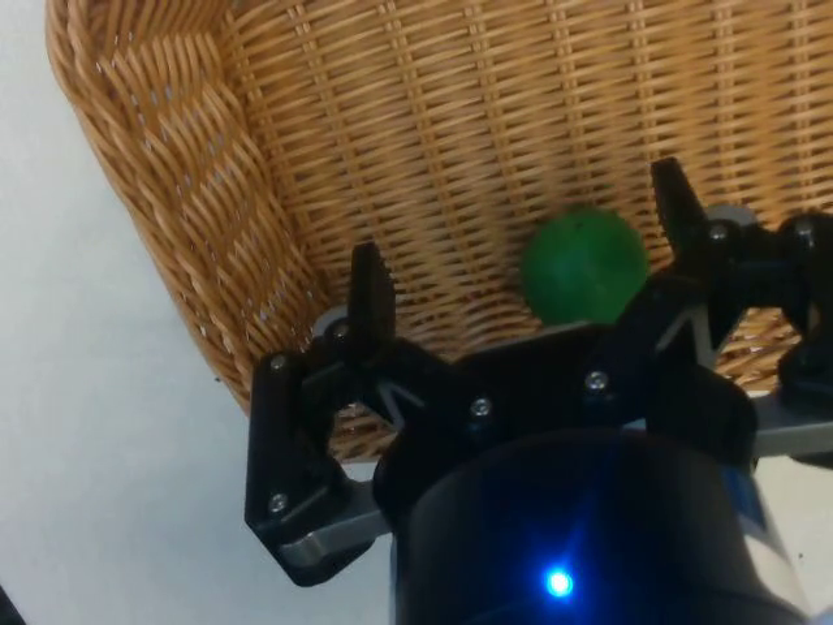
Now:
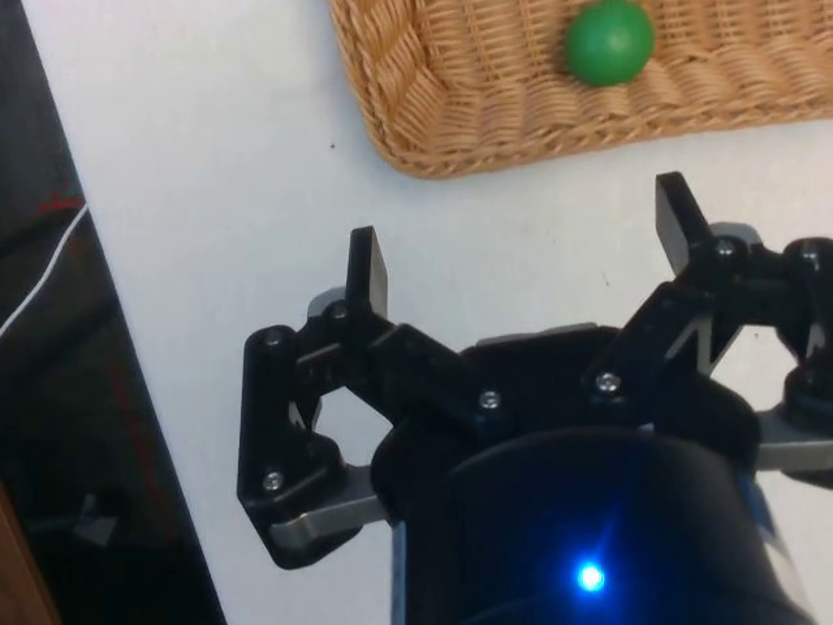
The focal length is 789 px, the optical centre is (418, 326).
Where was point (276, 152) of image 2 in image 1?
[144, 392]
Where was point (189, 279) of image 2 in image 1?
[62, 534]
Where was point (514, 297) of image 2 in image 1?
hidden
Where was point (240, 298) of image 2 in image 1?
[130, 552]
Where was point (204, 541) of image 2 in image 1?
out of view
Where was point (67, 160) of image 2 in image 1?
out of view
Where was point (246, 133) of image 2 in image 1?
[99, 372]
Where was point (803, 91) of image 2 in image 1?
out of view
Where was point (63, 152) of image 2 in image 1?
out of view
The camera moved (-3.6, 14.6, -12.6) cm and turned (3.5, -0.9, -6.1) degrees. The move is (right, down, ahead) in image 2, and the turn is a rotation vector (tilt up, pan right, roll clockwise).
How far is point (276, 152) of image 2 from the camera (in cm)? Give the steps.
Match in image 1: (144, 392)
Lens distortion: small
Without the rotation = (144, 392) rotated by (-3.5, 0.9, 6.1) degrees = (148, 411)
Shift in y = 411 - 152 = 259 px
Pixels from centre = 411 - 326 = 85 px
Depth = (focal length · move down - pixels from centre · move ahead) / shift = (789 · 14.6 - 85 · (-12.6)) / 259 = (11519.4 - (-1071)) / 259 = 12590.4 / 259 = 48.6 cm
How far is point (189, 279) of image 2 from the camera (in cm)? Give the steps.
Match in image 1: (62, 534)
Lens distortion: small
Without the rotation = (62, 534) rotated by (-3.5, 0.9, 6.1) degrees = (48, 546)
Shift in y = 546 - 279 = 267 px
Pixels from centre = 546 - 326 = 220 px
Depth = (focal length · move down - pixels from centre · move ahead) / shift = (789 · 14.6 - 220 · (-12.6)) / 267 = (11519.4 - (-2772)) / 267 = 14291.4 / 267 = 53.5 cm
